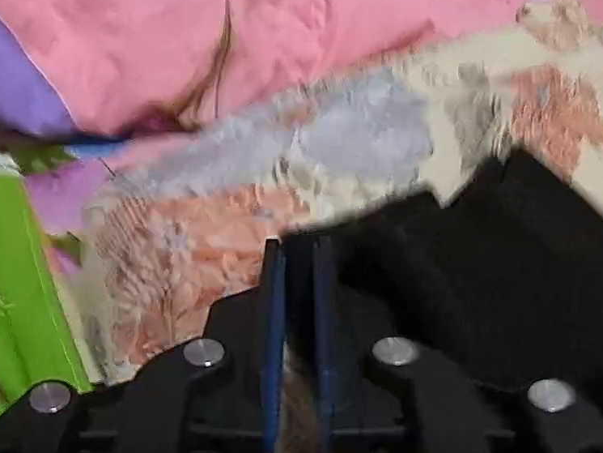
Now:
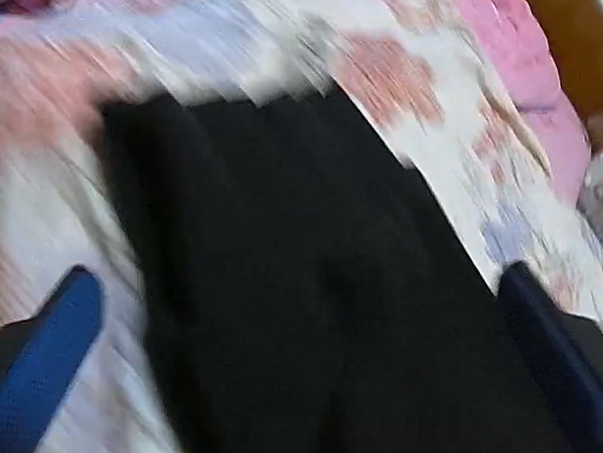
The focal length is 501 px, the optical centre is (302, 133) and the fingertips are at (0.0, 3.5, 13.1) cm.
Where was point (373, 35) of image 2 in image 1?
[527, 69]
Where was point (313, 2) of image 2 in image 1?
[463, 51]
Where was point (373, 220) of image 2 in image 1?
out of view
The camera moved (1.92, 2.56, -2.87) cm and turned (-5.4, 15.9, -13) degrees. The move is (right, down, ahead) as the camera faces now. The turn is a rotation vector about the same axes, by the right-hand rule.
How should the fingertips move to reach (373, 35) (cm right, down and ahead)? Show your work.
Same point in image 1: (527, 69)
Lens distortion: too large to triangulate
Depth ≈ 35.5 cm
Right of the camera ≈ 5.2 cm
Down from the camera ≈ -7.1 cm
From the fingertips = (right, down, depth) - fingertips = (5.2, -7.1, 35.5) - (0.0, 3.5, 13.1) = (5.2, -10.6, 22.4) cm
Would closing now pinch that exact spot? no
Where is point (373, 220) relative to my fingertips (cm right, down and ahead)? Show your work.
Same point in image 1: out of view, so can't triangulate
Depth ≈ 19.0 cm
Right of the camera = (x - centre x) * depth / focal length = (373 - 302) * 19.0 / 501 = 2.7 cm
Down from the camera = (y - centre y) * depth / focal length = (220 - 133) * 19.0 / 501 = 3.3 cm
From the fingertips = (right, down, depth) - fingertips = (2.7, 3.3, 19.0) - (0.0, 3.5, 13.1) = (2.7, -0.2, 5.9) cm
Would closing now pinch that exact spot? no
